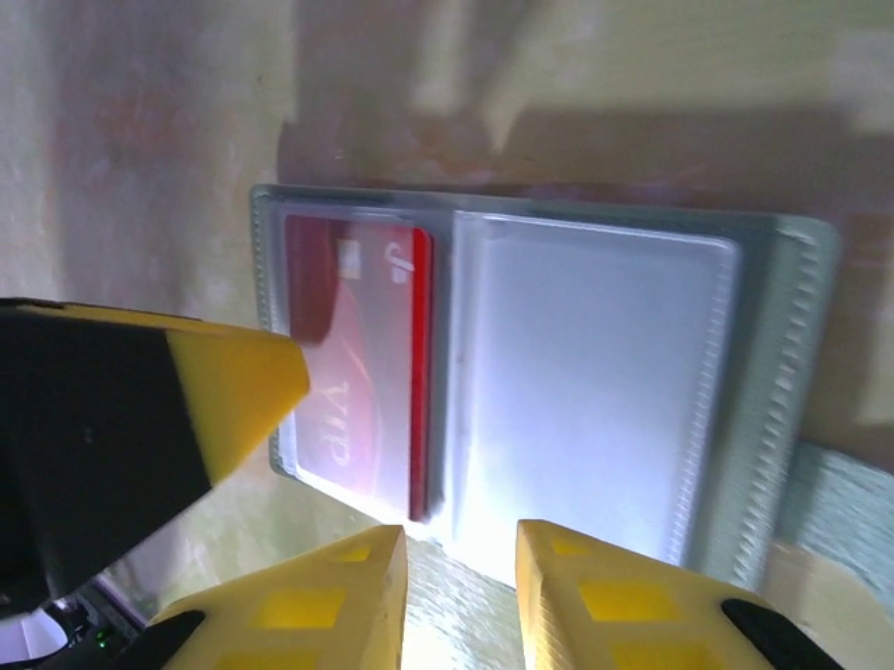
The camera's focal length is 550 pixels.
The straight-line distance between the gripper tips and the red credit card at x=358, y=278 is 3 inches.
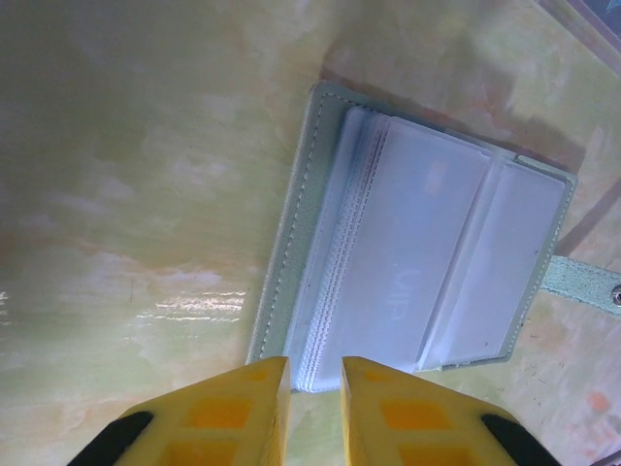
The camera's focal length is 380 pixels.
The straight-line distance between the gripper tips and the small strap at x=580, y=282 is 7 inches.
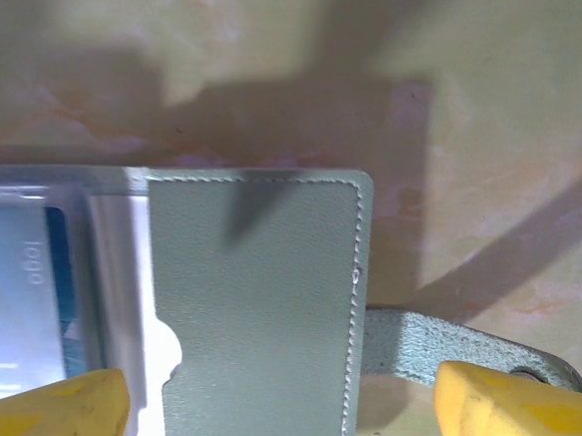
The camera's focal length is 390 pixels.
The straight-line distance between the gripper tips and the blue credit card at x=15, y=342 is 3 inches.
